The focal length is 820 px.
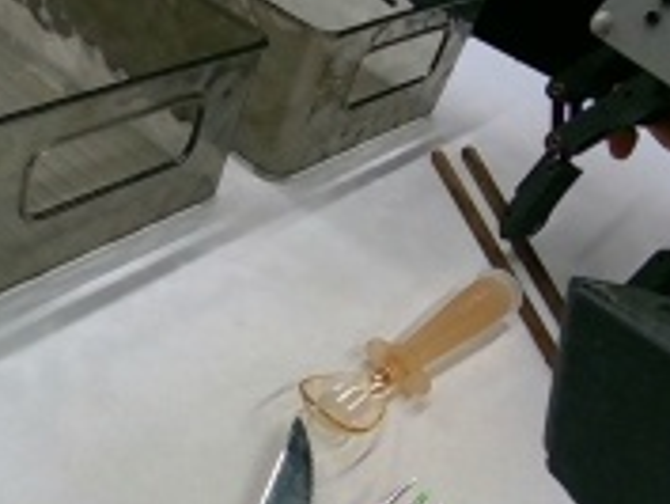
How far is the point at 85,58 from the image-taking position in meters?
0.385

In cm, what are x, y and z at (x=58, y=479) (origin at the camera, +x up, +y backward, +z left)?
(-6.7, -22.9, 8.0)

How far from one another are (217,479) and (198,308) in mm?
75

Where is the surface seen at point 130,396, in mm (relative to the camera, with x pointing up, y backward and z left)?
(-47, -262, 67)

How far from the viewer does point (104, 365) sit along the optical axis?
0.268m

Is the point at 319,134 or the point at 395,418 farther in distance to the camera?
the point at 319,134

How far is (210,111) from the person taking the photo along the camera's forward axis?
1.034 ft

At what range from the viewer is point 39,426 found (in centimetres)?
24.0

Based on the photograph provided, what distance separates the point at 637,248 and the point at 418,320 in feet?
0.525

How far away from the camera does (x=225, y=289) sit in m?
0.319

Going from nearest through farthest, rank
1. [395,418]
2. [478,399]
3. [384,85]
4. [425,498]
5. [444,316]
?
[425,498] → [395,418] → [478,399] → [444,316] → [384,85]

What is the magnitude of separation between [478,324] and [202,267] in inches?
4.57

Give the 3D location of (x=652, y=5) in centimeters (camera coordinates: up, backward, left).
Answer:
(7.9, -29.0, -10.0)

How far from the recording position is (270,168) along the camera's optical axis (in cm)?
38.6

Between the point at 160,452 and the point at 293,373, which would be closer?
the point at 160,452

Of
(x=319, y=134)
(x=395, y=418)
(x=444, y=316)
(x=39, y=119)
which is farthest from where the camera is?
(x=319, y=134)

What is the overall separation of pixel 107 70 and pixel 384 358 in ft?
0.615

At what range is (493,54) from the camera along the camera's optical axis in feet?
1.956

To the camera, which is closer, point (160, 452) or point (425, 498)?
point (160, 452)

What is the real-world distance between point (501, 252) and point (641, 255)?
0.085 meters

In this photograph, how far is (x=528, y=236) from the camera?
0.391m

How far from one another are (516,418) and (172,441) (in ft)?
0.436

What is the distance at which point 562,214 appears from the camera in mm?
453
